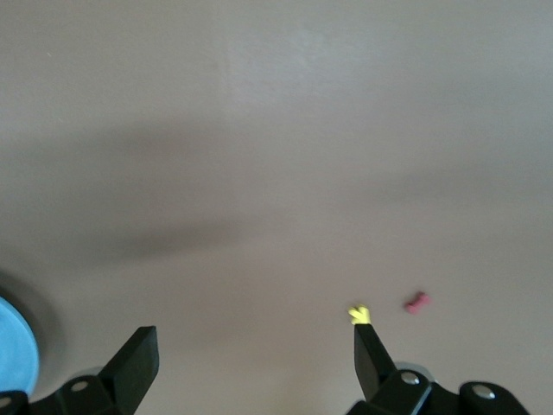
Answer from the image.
What would it take, sideways and vertically, for the arm to point at the blue plate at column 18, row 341?
27.4 cm to the left; 11.0 cm down
How far must I push the gripper forward so the fingertips line up with the blue plate?
~19.3 cm
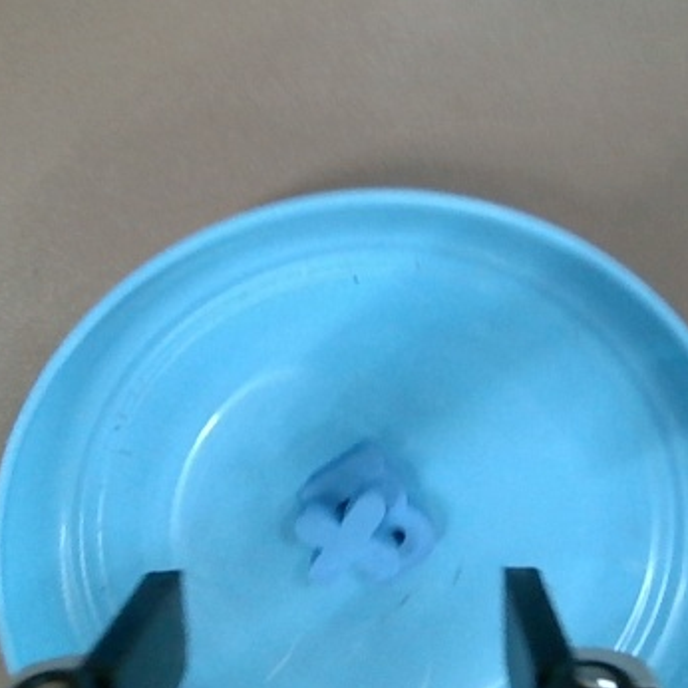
What would it take, sideways and vertically, for the arm to point at the blue plate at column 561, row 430?
5.7 cm to the right; 2.4 cm up
How far must I push the gripper forward so the fingertips line up with the blue plate?
~4.9 cm
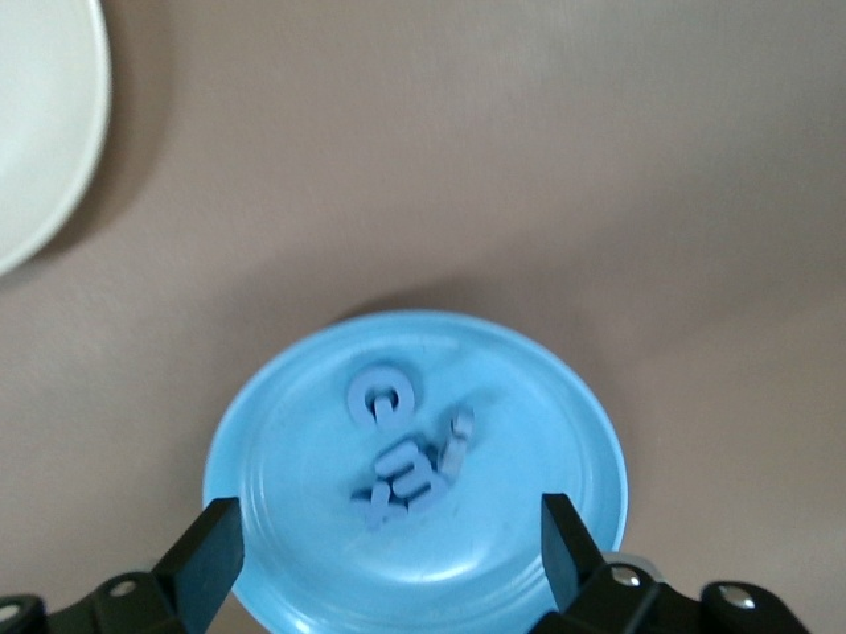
What would it take, sideways and vertically, for the arm to point at the blue plate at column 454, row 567?
2.6 cm to the right; 8.2 cm down
How far must I push the gripper forward so the fingertips line up with the blue plate?
~9.5 cm
